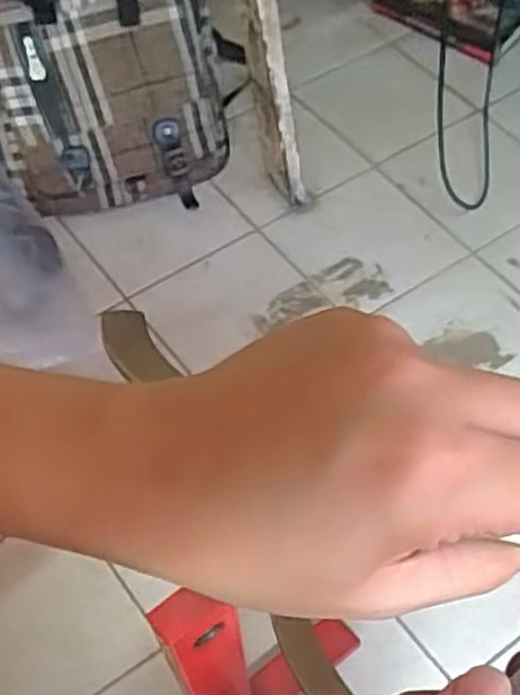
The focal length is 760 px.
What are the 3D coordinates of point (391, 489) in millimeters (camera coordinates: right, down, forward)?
(28, 30, 155)

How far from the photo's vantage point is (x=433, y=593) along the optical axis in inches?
7.44

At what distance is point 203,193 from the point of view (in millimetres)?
1070

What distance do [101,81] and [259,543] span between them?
89.6cm

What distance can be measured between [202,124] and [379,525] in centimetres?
90.5

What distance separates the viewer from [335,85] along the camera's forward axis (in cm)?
118.0

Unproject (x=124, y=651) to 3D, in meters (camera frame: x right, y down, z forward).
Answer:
(-0.133, 0.299, 0.699)

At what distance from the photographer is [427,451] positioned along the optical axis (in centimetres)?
15.2

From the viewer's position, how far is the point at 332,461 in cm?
16.0

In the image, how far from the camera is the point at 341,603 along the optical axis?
0.180 metres

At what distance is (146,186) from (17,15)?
219 millimetres

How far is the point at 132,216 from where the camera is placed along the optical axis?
1.058 m

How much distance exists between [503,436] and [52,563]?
0.665 metres

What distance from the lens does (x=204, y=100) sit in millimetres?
1007

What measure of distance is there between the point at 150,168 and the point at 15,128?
0.160 meters

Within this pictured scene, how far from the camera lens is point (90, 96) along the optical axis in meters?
0.975

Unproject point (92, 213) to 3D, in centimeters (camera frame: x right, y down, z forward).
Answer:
(-21.5, -16.1, 104.6)
